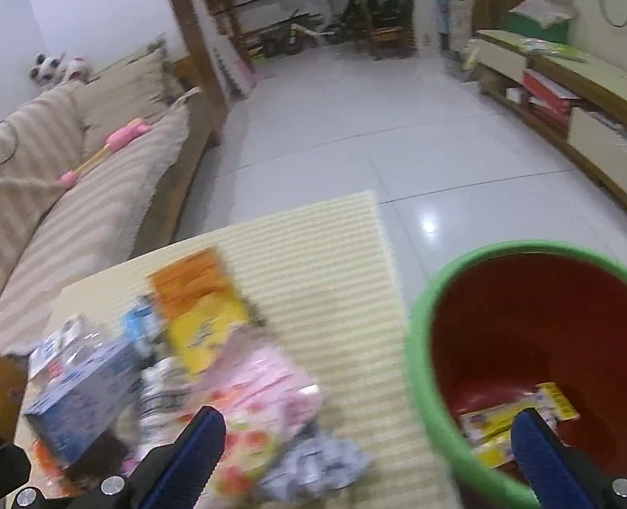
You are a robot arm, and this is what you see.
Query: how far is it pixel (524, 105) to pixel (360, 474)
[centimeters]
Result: Approximately 172.2 cm.
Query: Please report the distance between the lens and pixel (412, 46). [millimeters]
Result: 2684 mm or so.
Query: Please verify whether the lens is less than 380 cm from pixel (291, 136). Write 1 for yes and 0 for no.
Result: 1
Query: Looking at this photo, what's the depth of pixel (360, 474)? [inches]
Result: Roughly 8.2 in.
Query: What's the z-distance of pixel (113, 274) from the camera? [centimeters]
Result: Close to 49.4 cm.
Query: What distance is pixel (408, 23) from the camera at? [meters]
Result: Roughly 2.532 m.
